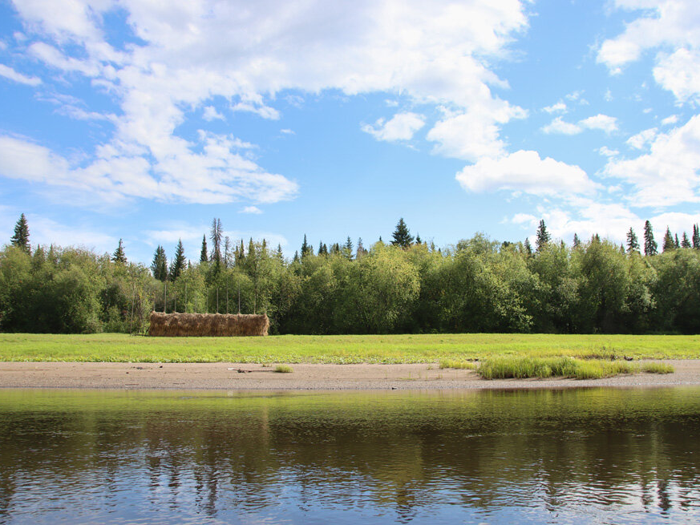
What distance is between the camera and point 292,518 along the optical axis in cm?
840

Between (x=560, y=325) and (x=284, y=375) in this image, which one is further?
(x=560, y=325)

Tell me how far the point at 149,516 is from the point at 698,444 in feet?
41.7

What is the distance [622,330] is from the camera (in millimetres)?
72756

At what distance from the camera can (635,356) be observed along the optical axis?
112 ft

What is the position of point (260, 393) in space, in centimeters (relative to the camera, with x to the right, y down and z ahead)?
(-393, 578, 2319)

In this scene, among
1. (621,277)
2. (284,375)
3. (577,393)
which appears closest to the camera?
(577,393)

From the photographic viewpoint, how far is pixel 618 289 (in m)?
72.8

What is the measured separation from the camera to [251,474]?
10696 millimetres

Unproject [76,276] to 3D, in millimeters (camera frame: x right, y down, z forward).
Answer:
(-40850, 2182, 78221)

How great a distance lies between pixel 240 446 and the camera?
42.4 ft

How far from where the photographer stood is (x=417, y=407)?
60.8 ft

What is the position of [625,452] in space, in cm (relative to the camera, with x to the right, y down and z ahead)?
(638, 441, 1223)

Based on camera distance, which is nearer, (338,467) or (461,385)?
(338,467)

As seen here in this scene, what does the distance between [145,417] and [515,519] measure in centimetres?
1255

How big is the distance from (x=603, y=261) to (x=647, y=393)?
191ft

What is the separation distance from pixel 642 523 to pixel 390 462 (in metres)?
4.94

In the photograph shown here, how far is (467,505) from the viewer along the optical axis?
8.95m

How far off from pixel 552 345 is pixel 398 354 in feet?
42.3

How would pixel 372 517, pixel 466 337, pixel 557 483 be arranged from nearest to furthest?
pixel 372 517, pixel 557 483, pixel 466 337

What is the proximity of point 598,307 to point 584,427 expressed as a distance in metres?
65.7

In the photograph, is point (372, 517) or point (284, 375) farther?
point (284, 375)

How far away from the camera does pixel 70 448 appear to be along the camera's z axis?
500 inches
